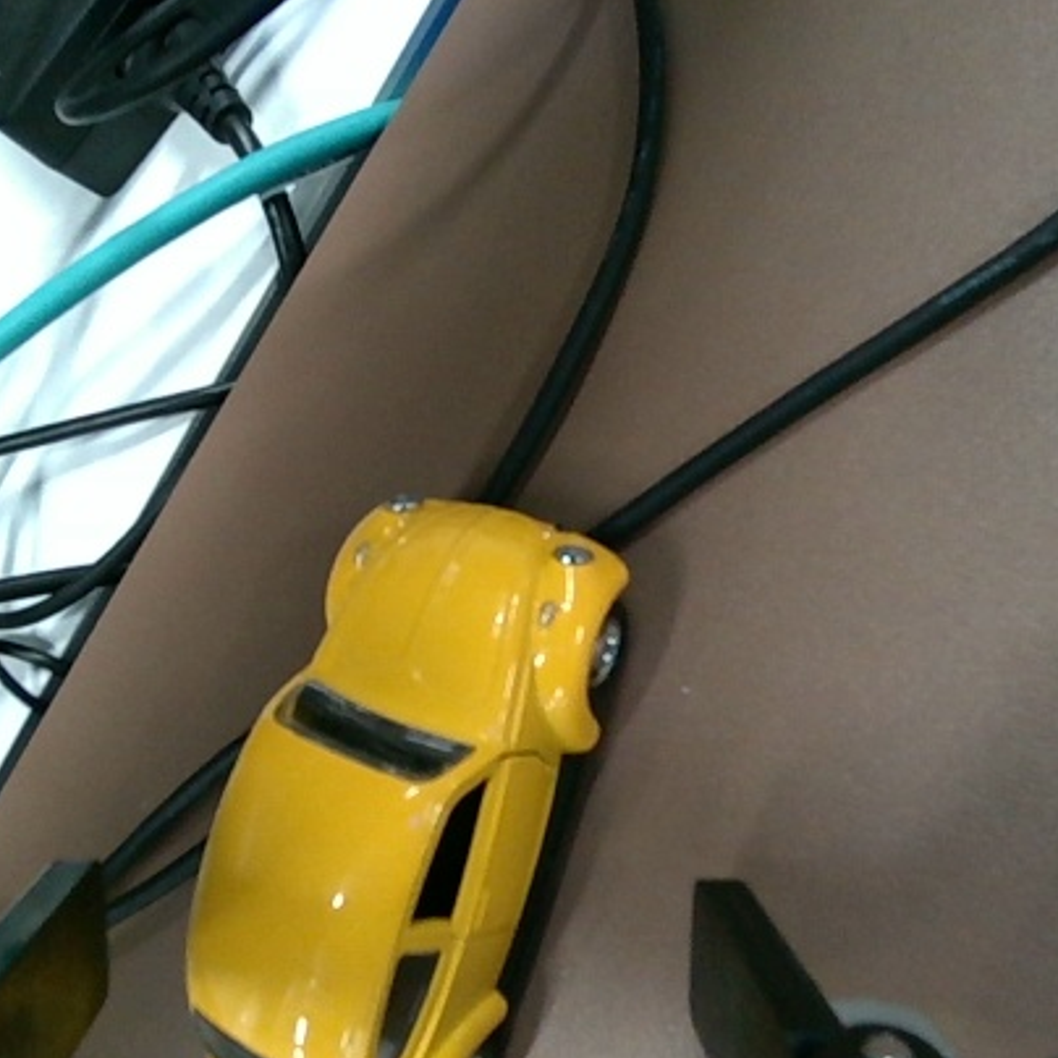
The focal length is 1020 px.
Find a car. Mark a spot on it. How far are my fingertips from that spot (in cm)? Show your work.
Where the fingertips would meet: at (411, 891), depth ≈ 16.4 cm
Car: at (394, 834), depth ≈ 13.6 cm
Ahead = object depth − fingertip depth = 13.6 − 16.4 = -2.8 cm
Right of the fingertips ≈ 0.0 cm
Down from the fingertips ≈ -1.8 cm
Distance = √(ahead² + right² + down²) = √((-2.8)² + 0.0² + (-1.8)²) = 3.3 cm
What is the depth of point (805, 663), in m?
0.153
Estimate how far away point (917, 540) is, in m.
0.150
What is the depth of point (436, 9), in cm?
23.7
